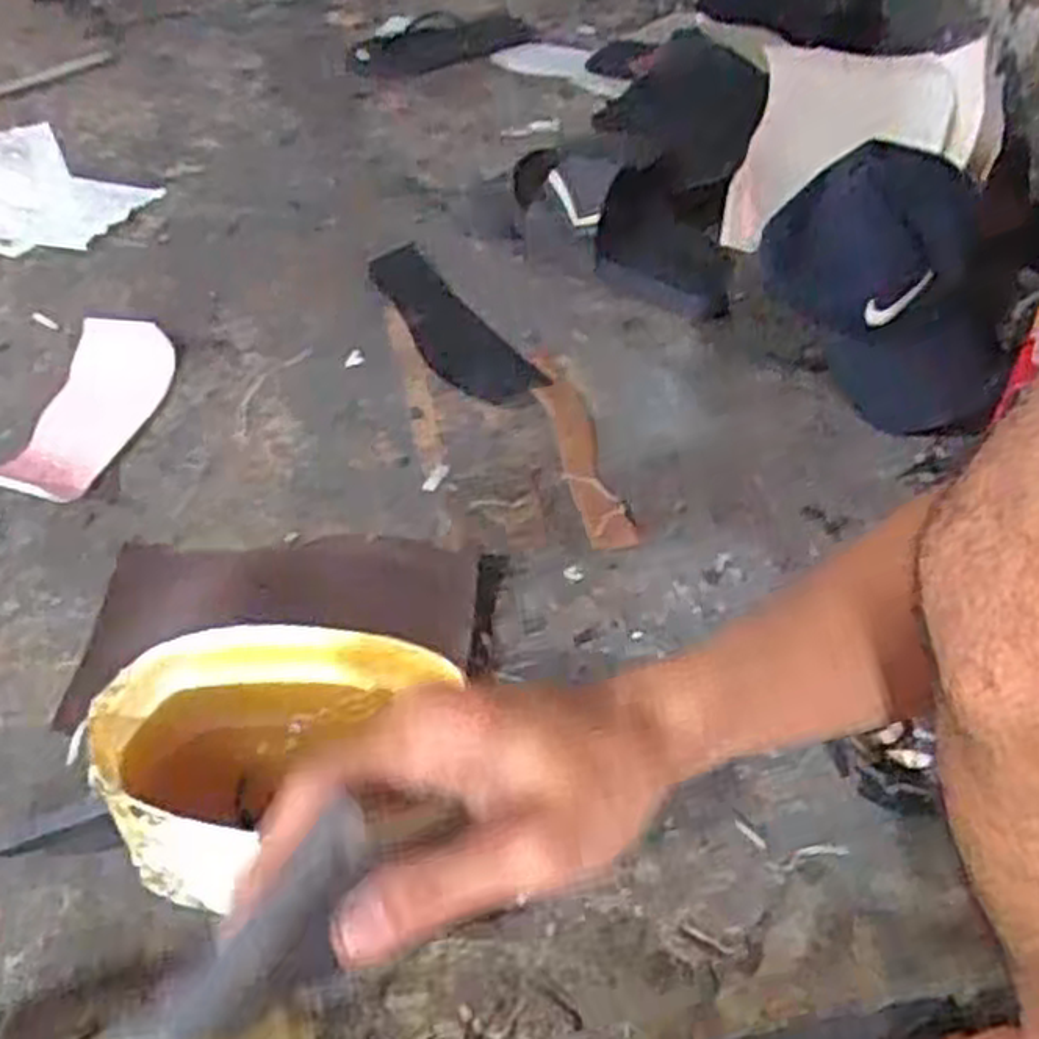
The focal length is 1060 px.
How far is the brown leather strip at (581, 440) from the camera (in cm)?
91.3
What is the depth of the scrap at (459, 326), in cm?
100.5
